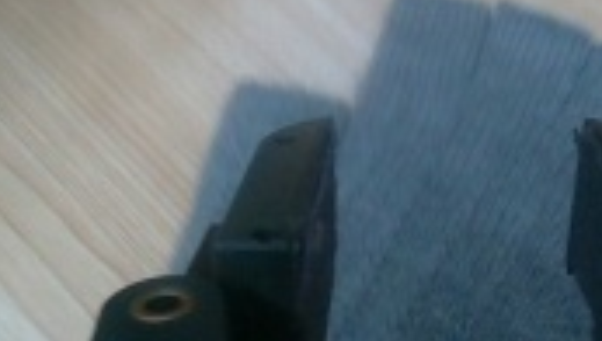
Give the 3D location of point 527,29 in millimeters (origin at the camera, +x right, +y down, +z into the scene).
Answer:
(53, -33, 171)

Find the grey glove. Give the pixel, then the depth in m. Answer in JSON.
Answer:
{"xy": [499, 307], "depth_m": 0.144}

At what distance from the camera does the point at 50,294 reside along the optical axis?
172mm

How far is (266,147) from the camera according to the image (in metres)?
0.100

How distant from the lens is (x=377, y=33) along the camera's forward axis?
188 millimetres

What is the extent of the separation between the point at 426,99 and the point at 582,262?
0.074 m

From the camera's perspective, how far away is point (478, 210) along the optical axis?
153 mm

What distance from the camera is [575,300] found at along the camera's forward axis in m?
0.142

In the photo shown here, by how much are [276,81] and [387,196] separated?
4.6cm

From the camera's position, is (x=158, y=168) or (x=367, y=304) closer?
(x=367, y=304)

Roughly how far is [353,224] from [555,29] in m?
0.066

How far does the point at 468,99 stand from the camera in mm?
166

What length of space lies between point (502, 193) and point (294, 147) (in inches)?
2.77

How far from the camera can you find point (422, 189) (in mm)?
158

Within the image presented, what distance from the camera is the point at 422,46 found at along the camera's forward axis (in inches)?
6.96

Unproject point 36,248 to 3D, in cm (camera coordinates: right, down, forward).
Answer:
(-5.9, 1.7, 17.7)
